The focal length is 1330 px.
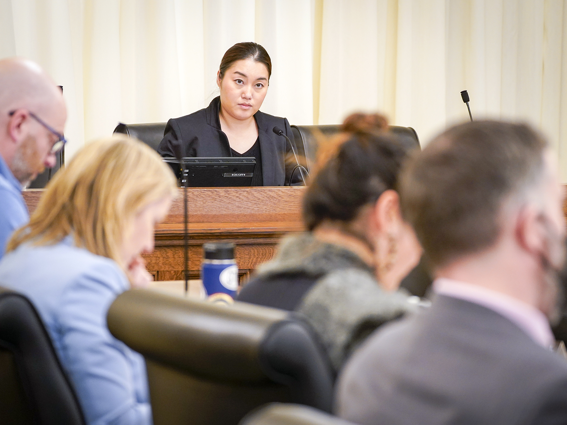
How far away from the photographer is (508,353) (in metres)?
1.15

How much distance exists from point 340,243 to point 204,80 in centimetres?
710

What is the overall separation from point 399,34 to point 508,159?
326 inches

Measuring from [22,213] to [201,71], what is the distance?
5950mm

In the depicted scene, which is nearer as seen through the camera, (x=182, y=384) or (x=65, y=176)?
(x=182, y=384)

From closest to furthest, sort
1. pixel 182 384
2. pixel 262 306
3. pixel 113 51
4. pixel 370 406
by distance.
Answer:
pixel 370 406, pixel 182 384, pixel 262 306, pixel 113 51

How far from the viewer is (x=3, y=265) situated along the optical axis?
234 cm

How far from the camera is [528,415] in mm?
1056

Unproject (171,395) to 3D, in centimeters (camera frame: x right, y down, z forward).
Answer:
(-14, 23, 165)

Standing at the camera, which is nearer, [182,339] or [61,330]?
[182,339]

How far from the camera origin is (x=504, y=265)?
1347 mm

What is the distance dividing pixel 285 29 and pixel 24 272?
6974 mm

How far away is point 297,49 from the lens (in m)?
9.05

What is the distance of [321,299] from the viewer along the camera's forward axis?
1.63 m

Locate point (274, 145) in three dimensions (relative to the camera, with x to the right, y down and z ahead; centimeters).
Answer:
(-5, -39, 784)

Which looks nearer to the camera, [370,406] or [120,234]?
[370,406]

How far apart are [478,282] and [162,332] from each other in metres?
0.38

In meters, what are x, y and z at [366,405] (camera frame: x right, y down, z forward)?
(0.08, 0.19, 1.32)

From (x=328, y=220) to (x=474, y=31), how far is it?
306 inches

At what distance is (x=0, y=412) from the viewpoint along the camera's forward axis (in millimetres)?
1963

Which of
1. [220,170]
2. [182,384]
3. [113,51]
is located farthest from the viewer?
[113,51]

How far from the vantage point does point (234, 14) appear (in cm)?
891

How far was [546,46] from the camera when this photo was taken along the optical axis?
32.9 feet
